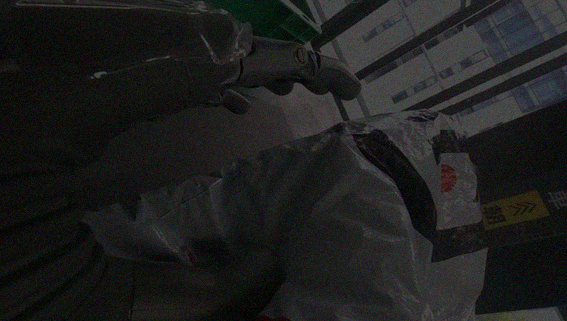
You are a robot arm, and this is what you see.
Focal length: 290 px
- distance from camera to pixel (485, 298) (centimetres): 22.5
